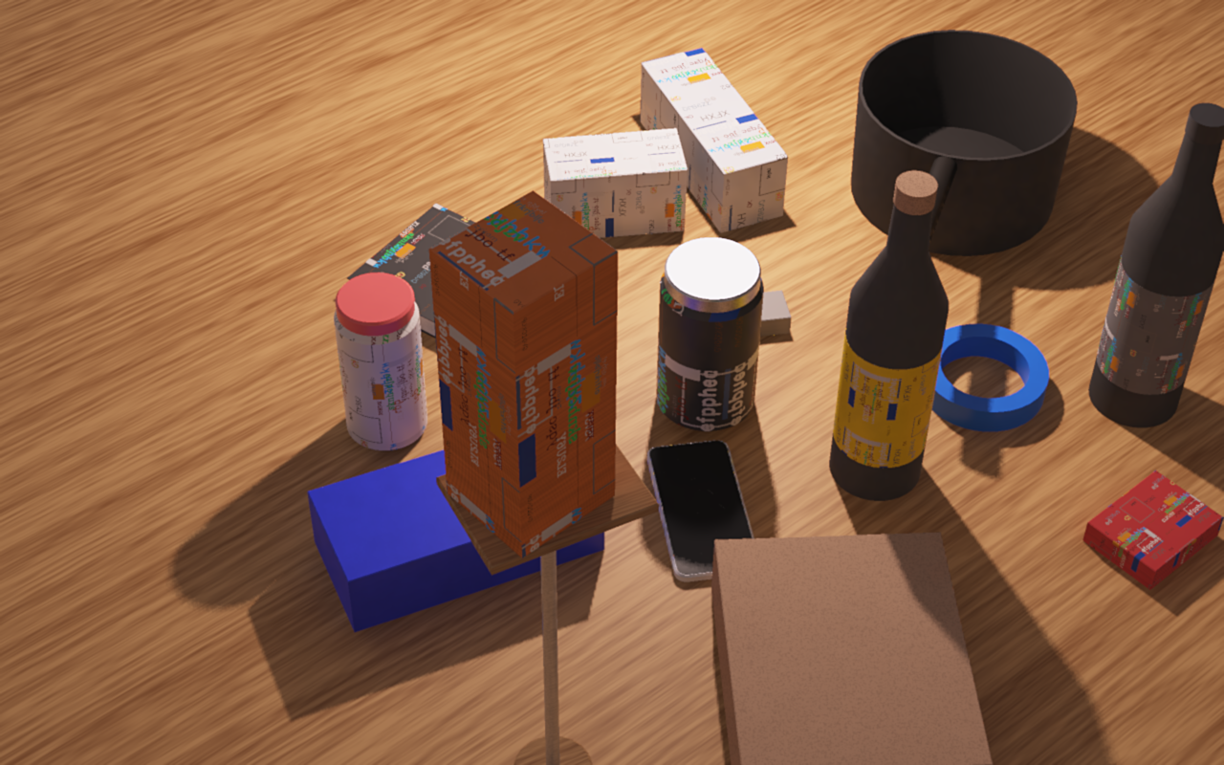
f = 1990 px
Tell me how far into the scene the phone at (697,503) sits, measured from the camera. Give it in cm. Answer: About 161 cm from the camera.
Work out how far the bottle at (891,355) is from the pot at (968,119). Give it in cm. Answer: Roughly 53 cm.
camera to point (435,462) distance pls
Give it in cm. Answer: 157 cm or so.
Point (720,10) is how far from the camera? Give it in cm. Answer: Looks like 212 cm.
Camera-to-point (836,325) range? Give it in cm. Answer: Roughly 177 cm.
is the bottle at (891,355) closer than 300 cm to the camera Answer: Yes.
